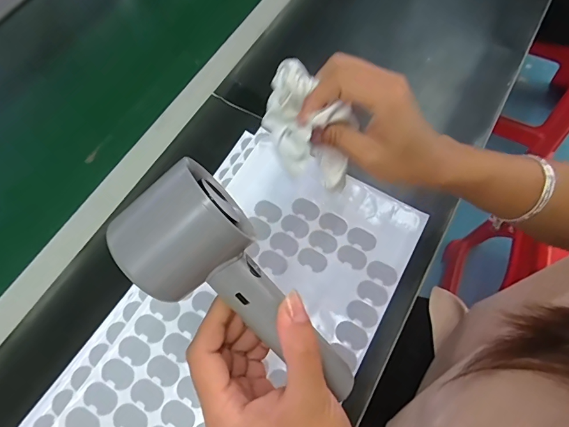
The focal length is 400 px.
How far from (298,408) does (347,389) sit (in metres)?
0.04

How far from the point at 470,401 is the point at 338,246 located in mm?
178

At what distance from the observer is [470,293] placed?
982 mm

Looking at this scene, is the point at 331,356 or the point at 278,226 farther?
the point at 278,226

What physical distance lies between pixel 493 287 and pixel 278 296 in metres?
0.89

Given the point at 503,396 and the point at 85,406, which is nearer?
the point at 503,396

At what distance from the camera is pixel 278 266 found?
39.2 cm

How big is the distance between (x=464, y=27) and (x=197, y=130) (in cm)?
42.0

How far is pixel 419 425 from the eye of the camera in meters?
0.30

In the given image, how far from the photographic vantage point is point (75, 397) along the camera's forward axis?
34.2 cm

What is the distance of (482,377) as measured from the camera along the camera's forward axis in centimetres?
26.5

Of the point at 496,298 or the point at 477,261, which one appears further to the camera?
the point at 477,261

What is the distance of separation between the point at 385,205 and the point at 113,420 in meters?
0.32

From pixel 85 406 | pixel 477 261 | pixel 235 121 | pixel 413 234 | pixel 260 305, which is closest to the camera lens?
pixel 260 305

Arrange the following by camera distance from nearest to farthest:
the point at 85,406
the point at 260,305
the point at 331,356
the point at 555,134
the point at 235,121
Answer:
the point at 260,305, the point at 331,356, the point at 85,406, the point at 235,121, the point at 555,134

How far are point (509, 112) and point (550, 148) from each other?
0.29 m

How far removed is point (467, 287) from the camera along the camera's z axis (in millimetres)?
987

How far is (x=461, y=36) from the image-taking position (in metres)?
0.58

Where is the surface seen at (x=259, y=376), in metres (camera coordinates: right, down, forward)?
(-0.016, 0.103, 0.253)

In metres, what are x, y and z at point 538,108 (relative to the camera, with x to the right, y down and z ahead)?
(0.911, -0.377, 1.439)

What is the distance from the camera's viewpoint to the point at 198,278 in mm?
195

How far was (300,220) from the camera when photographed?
41.3 cm

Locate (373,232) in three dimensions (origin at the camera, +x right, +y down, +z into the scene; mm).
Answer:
(90, 20, 406)
